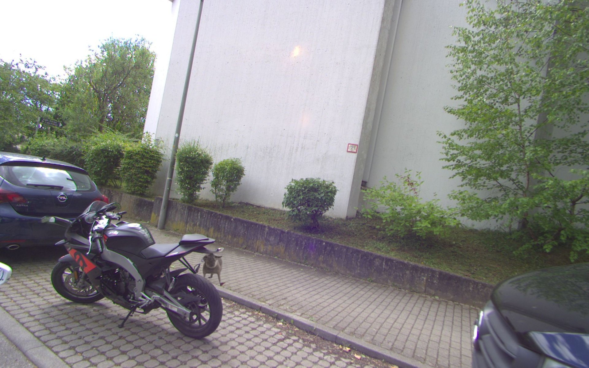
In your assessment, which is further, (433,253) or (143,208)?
(143,208)

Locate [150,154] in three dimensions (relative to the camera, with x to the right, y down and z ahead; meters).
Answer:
(-4.35, -1.08, 9.06)

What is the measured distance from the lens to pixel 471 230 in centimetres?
737

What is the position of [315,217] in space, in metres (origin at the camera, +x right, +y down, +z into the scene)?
(0.42, 0.53, 6.65)

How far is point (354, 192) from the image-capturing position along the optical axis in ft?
24.6

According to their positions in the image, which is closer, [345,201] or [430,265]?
[430,265]

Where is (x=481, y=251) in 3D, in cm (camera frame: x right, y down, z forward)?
(370, 114, 603)

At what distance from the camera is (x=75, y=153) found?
33.1ft

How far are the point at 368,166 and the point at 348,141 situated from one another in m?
1.17

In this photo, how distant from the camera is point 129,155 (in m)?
9.10

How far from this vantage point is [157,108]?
1089cm

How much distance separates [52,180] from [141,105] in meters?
12.2

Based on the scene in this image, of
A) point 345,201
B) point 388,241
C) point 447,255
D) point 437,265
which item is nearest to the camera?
point 437,265

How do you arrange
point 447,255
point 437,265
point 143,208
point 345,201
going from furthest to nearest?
point 143,208 > point 345,201 > point 447,255 > point 437,265

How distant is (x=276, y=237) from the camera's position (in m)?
6.54

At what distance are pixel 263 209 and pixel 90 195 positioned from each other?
4134 mm

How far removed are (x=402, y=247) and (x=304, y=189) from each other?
2.28 meters

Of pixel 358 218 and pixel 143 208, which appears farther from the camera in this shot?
pixel 143 208

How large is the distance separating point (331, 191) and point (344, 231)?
0.98 meters

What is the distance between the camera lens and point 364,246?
6.04 metres

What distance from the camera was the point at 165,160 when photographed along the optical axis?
9.73 m

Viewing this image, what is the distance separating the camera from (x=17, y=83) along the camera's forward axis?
1378cm

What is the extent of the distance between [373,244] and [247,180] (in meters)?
4.14
